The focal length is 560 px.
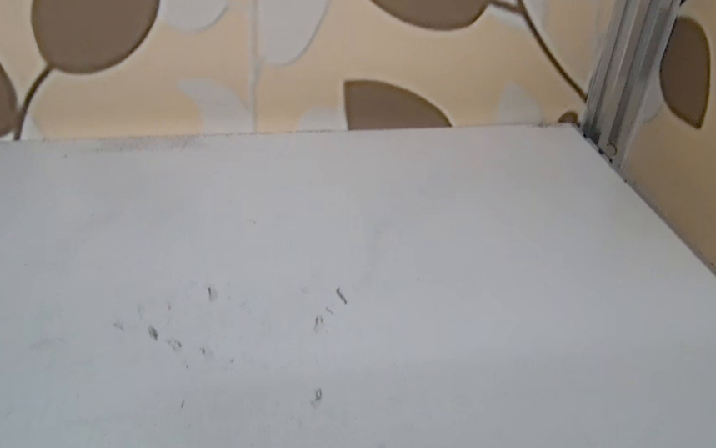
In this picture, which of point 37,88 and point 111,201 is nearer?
point 111,201

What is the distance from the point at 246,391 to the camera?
0.832 feet

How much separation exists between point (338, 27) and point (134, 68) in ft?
0.549

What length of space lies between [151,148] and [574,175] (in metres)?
0.325

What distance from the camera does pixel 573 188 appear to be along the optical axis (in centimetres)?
40.8

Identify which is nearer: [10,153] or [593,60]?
[10,153]

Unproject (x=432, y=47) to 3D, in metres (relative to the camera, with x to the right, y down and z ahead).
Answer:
(0.064, -0.138, 0.489)

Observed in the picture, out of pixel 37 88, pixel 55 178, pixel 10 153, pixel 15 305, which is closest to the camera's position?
pixel 15 305

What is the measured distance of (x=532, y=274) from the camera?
32.7 centimetres

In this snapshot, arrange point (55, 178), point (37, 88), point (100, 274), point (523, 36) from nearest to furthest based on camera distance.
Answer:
point (100, 274)
point (55, 178)
point (37, 88)
point (523, 36)

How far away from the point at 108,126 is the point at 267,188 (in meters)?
0.177

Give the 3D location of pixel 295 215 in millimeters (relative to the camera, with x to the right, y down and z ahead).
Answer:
(-40, -4, 374)

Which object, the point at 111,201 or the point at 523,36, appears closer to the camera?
the point at 111,201

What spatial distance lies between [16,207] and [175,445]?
0.227m

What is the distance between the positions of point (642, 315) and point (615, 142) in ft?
0.875

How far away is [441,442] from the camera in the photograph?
0.766ft

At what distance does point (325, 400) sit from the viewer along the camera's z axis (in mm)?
250

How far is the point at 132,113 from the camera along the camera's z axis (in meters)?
0.482

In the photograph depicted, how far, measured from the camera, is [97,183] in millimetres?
399

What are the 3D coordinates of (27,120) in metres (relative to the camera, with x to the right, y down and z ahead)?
(-0.270, -0.077, 0.473)

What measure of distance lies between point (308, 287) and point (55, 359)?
129mm

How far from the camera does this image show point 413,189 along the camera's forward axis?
404 millimetres

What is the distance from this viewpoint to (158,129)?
1.614 ft
